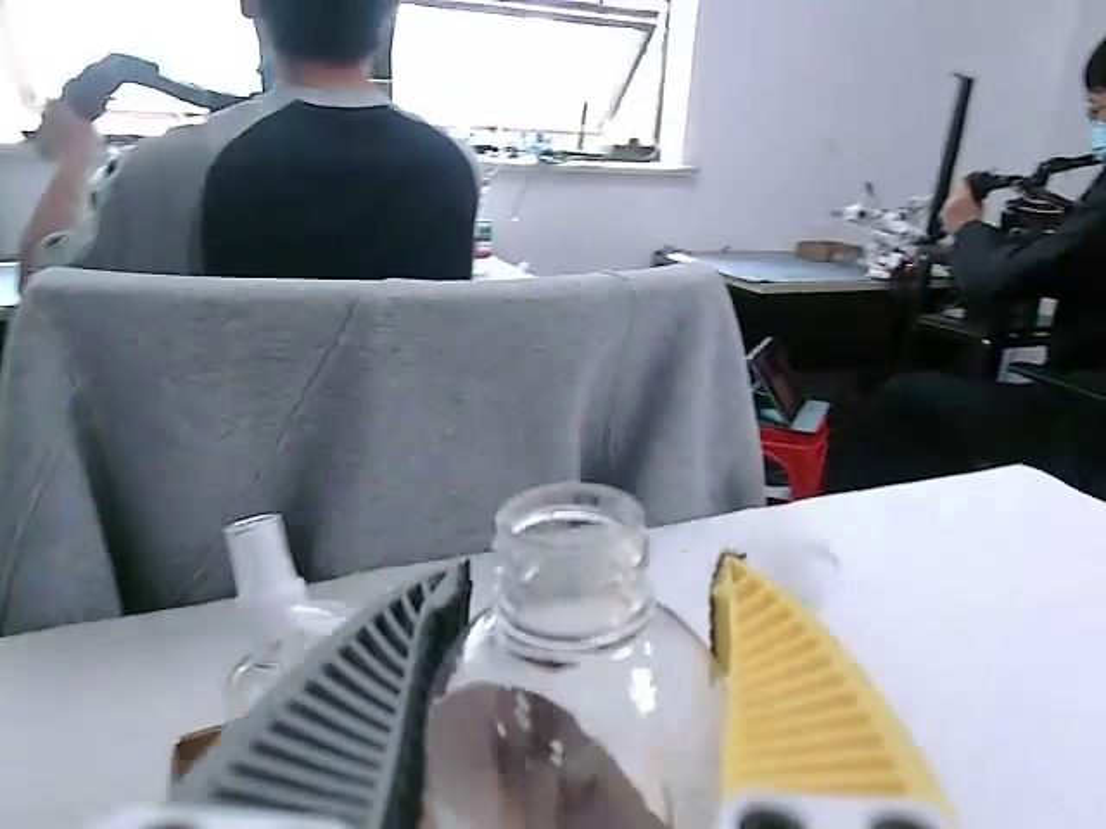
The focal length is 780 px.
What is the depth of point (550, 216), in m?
2.292
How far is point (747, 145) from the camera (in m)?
2.399
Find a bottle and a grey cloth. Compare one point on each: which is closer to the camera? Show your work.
Bottle: at (574, 715), depth: about 9.4 cm
Grey cloth: at (175, 406), depth: about 46.2 cm
Comparison: 9.4 < 46.2
Closer to the camera: bottle
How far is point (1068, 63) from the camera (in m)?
2.507
